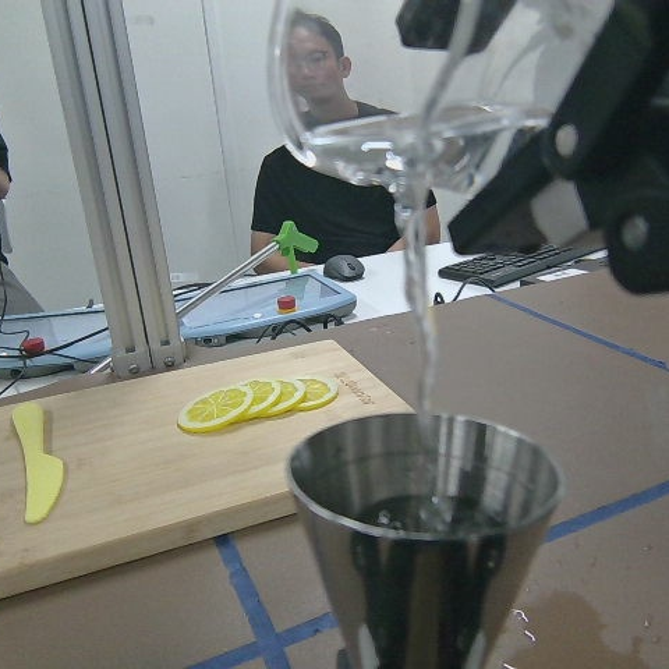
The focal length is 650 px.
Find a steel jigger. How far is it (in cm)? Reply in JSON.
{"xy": [424, 545], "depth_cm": 9.4}
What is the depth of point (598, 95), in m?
0.088
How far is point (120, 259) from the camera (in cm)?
57.9
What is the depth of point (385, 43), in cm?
11.2
